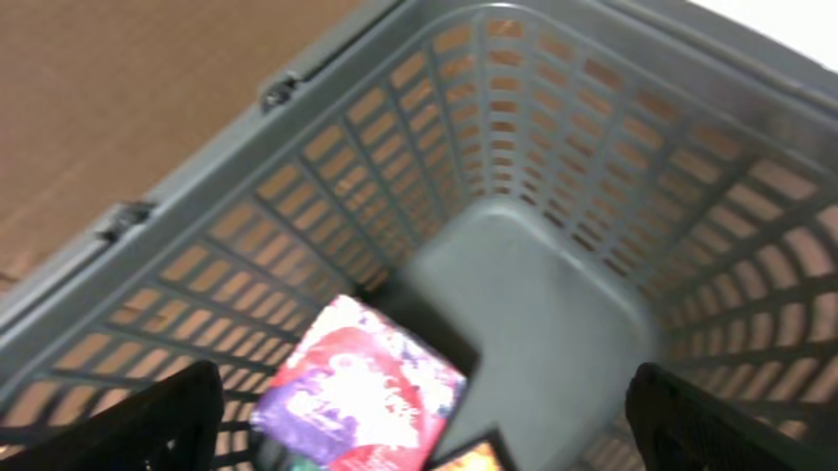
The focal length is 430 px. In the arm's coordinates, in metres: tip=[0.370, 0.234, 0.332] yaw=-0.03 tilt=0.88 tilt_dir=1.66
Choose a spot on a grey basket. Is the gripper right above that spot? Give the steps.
Grey basket: at (550, 144)
Where the gripper would land: (471, 415)
Gap right in the image: about 0.074 m
Gap up in the image: about 0.193 m
Image right, in the arm's axes = (cos(yaw), sin(yaw)) = (cos(-0.03), sin(-0.03)) = (1.000, -0.030)
Image up, in the arm's axes = (-sin(yaw), cos(yaw)) = (0.030, 1.000)
Move = gap right * image right + gap up * image up = 0.074 * (1.000, -0.030) + 0.193 * (0.030, 1.000) = (0.080, 0.191) m
New position = tip + move = (0.370, 0.234) + (0.080, 0.191) = (0.450, 0.425) m
Length of the move = sqrt(0.080^2 + 0.191^2) = 0.207 m
Lined up (within 0.02 m)? 0.207 >= 0.02, so no
